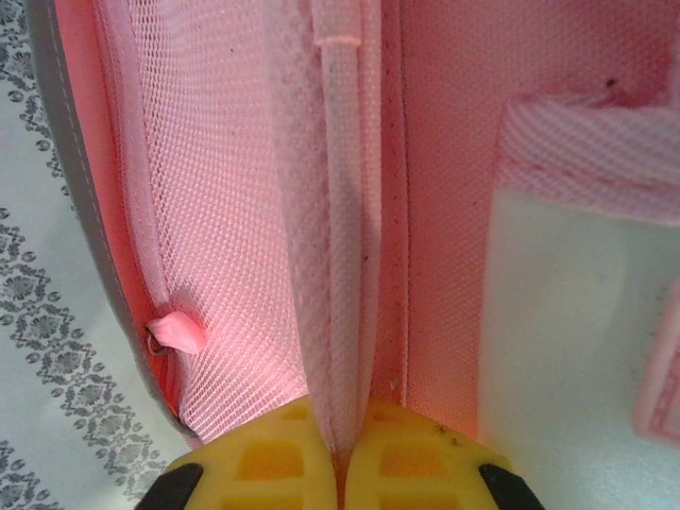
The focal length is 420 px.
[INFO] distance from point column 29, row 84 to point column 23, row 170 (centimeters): 11
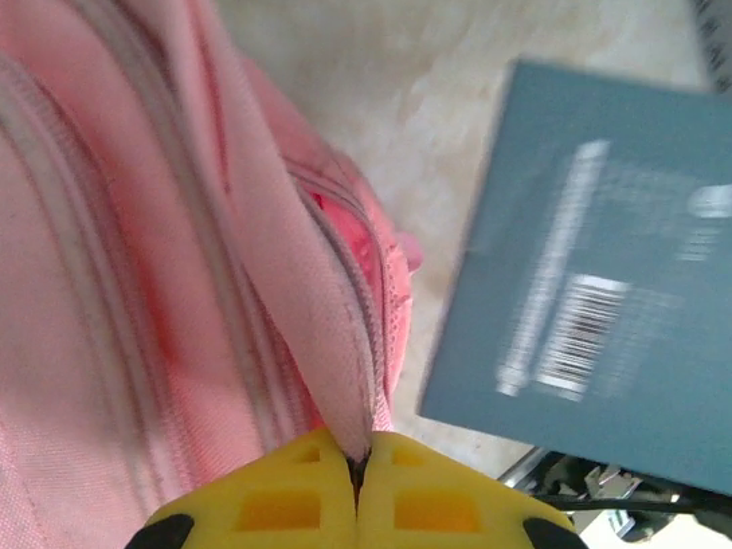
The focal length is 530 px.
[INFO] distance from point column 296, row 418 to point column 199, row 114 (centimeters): 7
